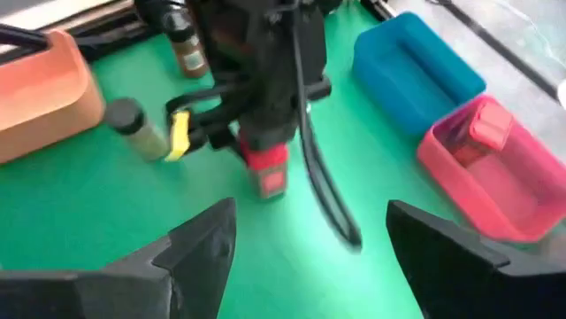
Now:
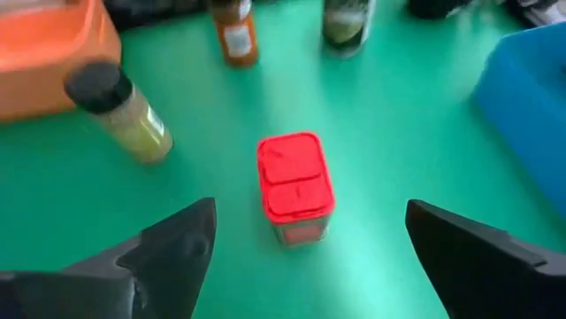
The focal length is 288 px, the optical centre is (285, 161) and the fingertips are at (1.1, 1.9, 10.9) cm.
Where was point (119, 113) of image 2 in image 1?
[140, 131]
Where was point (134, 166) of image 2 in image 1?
[146, 164]
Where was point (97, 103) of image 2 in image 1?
[131, 128]
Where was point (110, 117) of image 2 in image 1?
[135, 134]
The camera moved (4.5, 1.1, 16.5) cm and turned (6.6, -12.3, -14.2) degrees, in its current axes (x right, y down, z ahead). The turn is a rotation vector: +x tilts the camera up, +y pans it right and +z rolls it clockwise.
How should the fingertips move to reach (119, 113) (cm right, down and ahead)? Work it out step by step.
In image 1: (140, 131)
Lens distortion: small
Without the rotation = (140, 131) rotated by (-6.6, 12.3, 14.2) degrees = (218, 141)
Shift in x = 218 - 119 = 99 px
Pixels from centre = 218 - 285 = -67 px
Depth = (focal length * move right - pixels from centre * move ahead) / shift = (288 * 4.5 - (-67) * 16.5) / 99 = (1296 - (-1105.5)) / 99 = 2401.5 / 99 = 24.3 cm
Right of the camera ~ -14.2 cm
Down from the camera ~ -4.0 cm
Offset = (right, down, depth) - fingertips = (-14.2, -4.0, 24.3) - (1.1, 1.9, 10.9) = (-15.3, -5.9, 13.4) cm
Between the fingers? no
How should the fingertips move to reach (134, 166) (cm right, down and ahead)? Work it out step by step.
In image 1: (146, 164)
Lens distortion: small
Without the rotation = (146, 164) rotated by (-6.6, 12.3, 14.2) degrees = (215, 171)
Shift in x = 215 - 134 = 81 px
Pixels from centre = 215 - 285 = -70 px
Depth = (focal length * move right - pixels from centre * move ahead) / shift = (288 * 4.5 - (-70) * 16.5) / 81 = (1296 - (-1155)) / 81 = 2451 / 81 = 30.3 cm
Right of the camera ~ -16.0 cm
Down from the camera ~ 0.5 cm
Offset = (right, down, depth) - fingertips = (-16.0, 0.5, 30.3) - (1.1, 1.9, 10.9) = (-17.1, -1.4, 19.4) cm
Between the fingers? no
